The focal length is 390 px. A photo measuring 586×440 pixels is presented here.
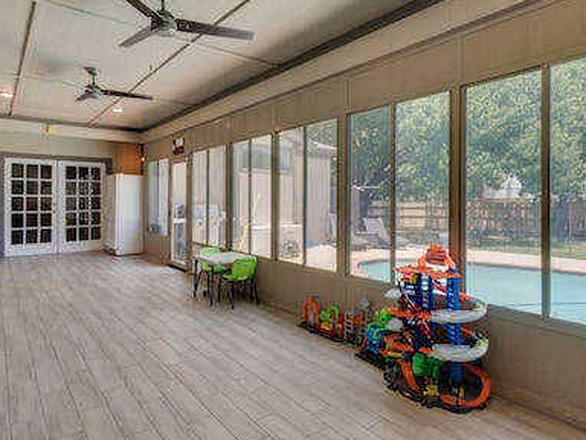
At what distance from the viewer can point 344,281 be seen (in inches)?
159

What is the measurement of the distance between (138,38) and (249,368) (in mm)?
2930

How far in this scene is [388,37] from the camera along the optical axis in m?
3.39

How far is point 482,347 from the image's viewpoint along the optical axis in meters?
2.59

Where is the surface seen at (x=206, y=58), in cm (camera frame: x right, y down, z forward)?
(-100, -192, 458)

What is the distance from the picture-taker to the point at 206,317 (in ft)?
15.3

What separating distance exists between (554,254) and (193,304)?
4127 millimetres

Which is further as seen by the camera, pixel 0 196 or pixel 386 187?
pixel 0 196

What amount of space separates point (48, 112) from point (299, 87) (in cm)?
599

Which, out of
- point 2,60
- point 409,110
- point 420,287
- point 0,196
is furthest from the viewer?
point 0,196

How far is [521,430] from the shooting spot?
7.67 ft

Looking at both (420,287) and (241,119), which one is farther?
(241,119)

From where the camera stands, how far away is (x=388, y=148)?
3.58m

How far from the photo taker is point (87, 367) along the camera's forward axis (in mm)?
3346

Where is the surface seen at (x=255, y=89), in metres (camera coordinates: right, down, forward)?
(-0.49, -1.81, 5.30)

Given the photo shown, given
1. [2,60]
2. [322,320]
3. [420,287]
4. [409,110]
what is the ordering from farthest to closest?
[2,60]
[322,320]
[409,110]
[420,287]

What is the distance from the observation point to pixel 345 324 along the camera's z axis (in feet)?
12.5

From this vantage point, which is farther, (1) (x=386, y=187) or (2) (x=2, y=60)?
(2) (x=2, y=60)

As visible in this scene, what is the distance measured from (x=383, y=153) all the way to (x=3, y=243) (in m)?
8.89

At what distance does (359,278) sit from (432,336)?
101 cm

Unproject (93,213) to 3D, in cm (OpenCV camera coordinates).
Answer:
(-481, -20, 987)

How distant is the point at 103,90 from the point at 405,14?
451 cm

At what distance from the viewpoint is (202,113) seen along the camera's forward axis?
264 inches
